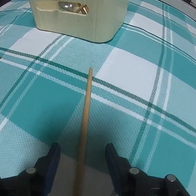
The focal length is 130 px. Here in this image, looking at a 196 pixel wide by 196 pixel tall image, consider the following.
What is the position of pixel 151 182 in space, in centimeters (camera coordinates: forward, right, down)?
(6.9, 3.9, 5.5)

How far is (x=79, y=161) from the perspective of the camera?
11.7 centimetres

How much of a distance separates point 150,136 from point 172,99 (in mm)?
69

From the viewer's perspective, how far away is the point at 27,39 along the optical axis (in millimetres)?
196

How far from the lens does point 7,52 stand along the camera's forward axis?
18.0 centimetres

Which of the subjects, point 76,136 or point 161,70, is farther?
point 161,70

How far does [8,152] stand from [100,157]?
10.4 centimetres

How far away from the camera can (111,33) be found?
0.19 m

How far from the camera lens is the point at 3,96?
140 millimetres

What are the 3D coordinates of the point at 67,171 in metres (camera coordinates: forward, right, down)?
(0.111, -0.029, 0.074)

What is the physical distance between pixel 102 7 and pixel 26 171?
0.19 meters

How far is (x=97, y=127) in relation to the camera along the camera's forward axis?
0.14m

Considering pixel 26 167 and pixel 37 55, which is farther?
pixel 37 55

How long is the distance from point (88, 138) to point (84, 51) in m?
0.13

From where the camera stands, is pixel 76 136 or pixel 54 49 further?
pixel 54 49

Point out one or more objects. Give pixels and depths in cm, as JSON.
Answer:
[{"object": "spoon", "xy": [66, 6], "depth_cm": 15.3}]

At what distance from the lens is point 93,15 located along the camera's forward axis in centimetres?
15.4

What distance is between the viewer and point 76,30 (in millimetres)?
187
